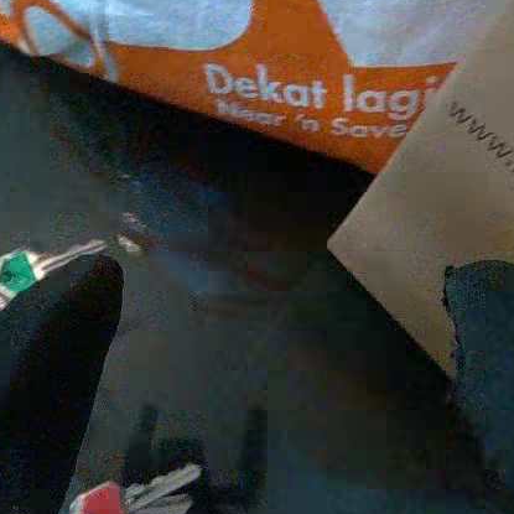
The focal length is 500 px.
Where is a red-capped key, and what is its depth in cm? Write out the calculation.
Position in the image: (103, 508)
Edge pixels: (73, 505), (123, 505)
Span in pixels = 123 - 73 = 50 px
Physical span ~ 1.9 cm
Depth = focal length * physical span / span in pixels = 500 * 1.9 / 50 = 19.0 cm
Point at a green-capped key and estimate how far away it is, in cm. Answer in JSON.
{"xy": [16, 270], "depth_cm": 23.1}
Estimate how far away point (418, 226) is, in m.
0.194
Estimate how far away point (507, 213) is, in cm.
15.7
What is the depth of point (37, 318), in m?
0.073
